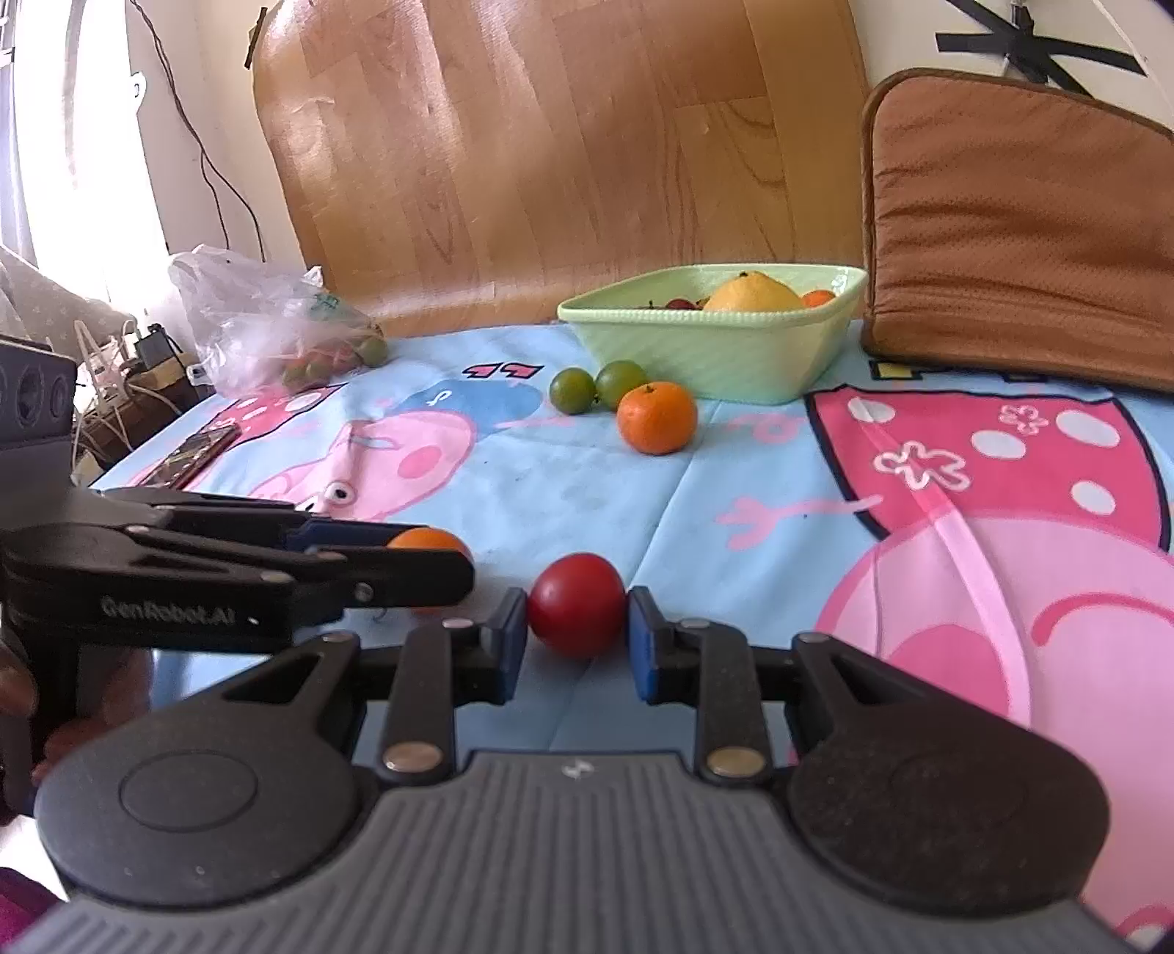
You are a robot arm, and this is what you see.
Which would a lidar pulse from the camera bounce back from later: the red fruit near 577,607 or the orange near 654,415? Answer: the orange
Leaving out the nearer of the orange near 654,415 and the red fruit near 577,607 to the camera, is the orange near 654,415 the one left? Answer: yes
